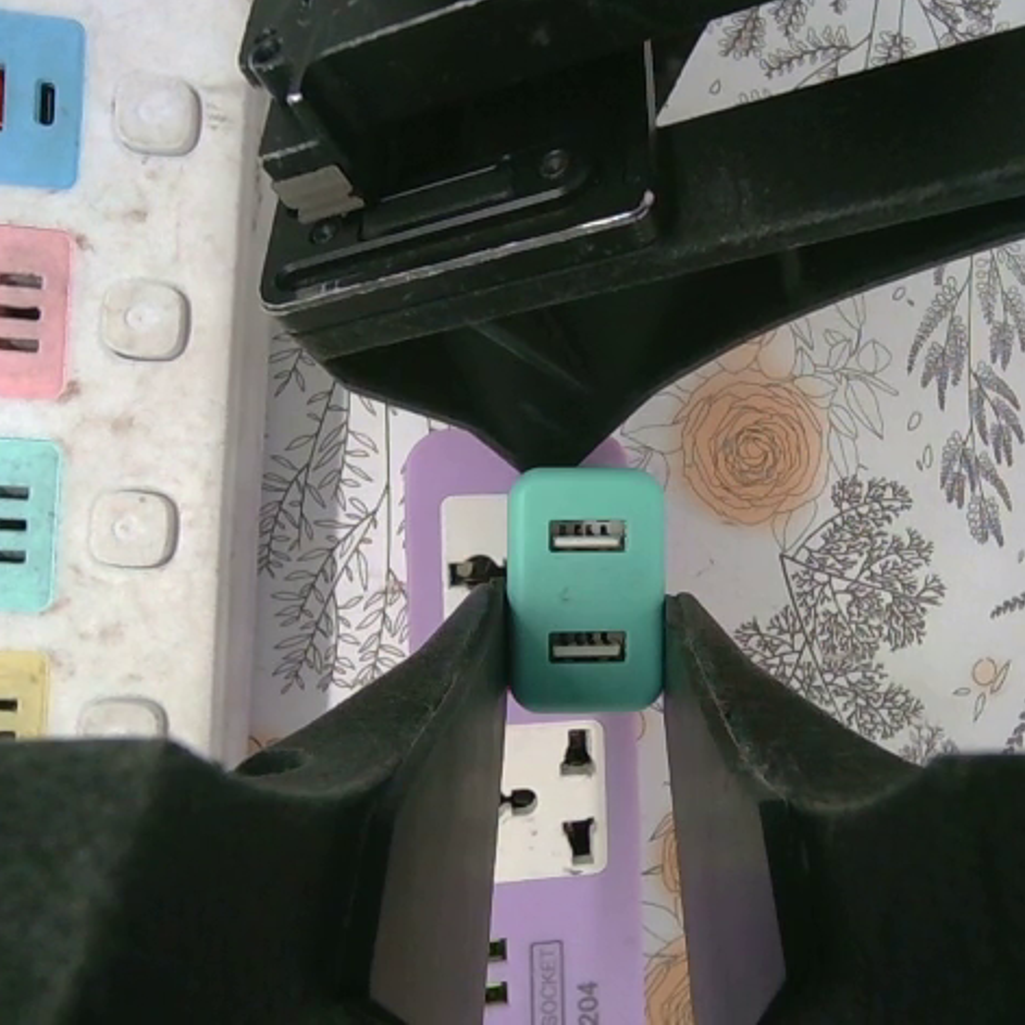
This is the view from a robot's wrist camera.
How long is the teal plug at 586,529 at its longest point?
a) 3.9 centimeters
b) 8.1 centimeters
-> a)
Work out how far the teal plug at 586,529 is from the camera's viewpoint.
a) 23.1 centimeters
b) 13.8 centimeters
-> b)
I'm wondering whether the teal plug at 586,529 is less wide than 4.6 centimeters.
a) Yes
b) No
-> a)
